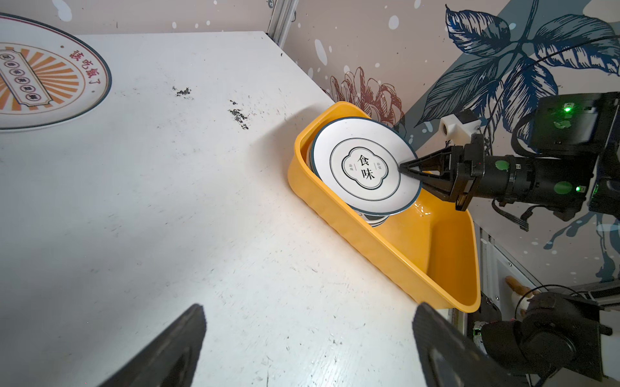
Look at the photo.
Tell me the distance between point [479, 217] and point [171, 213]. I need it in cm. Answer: 69.8 cm
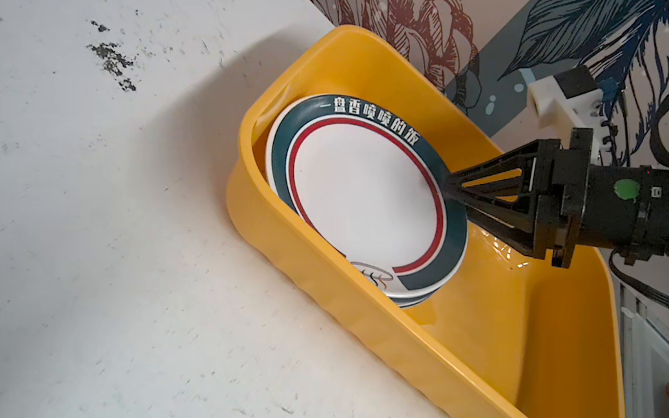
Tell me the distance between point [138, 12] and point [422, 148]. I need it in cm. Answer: 27.8 cm
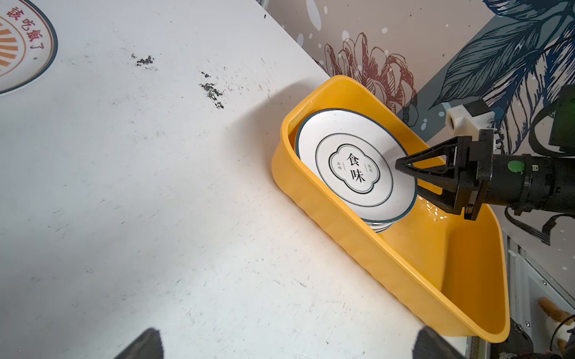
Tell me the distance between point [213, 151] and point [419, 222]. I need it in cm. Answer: 35.1 cm
